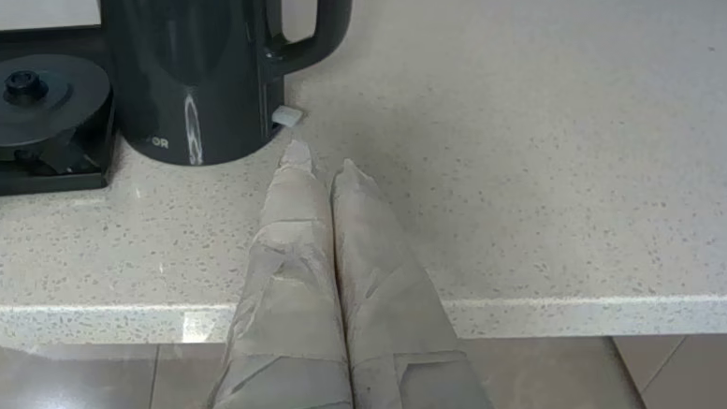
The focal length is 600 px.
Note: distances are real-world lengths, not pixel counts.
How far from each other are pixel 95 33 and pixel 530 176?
0.427 metres

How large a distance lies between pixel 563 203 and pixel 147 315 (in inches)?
12.00

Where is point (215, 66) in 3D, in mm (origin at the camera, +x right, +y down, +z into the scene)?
(-101, -94, 404)

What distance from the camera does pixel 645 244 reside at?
44.2cm

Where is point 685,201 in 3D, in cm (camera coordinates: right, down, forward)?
(23.3, -0.1, 47.9)

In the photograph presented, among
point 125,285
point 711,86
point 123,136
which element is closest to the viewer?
point 125,285

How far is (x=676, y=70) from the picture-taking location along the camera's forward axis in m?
0.619

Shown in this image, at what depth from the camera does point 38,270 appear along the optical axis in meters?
0.354

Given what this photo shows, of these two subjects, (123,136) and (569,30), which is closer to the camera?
(123,136)

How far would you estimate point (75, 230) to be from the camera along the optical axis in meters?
0.384

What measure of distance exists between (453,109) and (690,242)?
0.205m

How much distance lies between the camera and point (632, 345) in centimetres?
133.0

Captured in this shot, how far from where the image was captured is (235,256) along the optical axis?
381 mm

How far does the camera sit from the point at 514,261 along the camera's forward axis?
1.363 ft

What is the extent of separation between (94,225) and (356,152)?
0.680ft

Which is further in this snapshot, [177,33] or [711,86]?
[711,86]

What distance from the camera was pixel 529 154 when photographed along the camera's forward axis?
0.504 meters

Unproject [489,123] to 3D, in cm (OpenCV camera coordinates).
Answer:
(10.3, -6.8, 53.0)

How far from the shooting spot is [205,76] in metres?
0.406

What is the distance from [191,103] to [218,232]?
9.6 centimetres

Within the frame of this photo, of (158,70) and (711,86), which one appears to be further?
(711,86)

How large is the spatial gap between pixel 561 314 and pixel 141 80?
32.2 centimetres

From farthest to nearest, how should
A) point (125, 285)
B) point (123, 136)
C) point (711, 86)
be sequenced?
point (711, 86), point (123, 136), point (125, 285)
